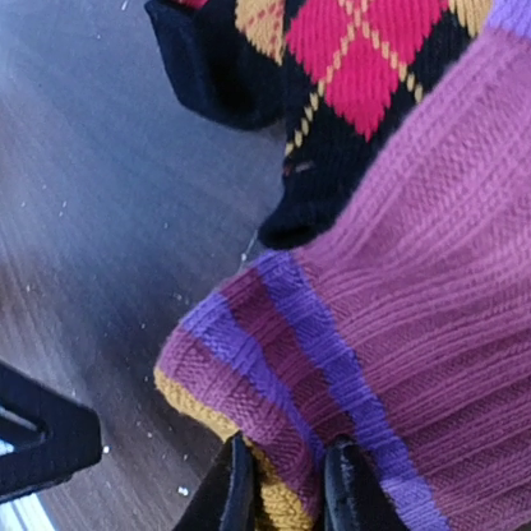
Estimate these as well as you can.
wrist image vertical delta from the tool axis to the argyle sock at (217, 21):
0.094 m up
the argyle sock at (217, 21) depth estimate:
0.116 m
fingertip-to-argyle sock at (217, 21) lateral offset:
0.021 m left
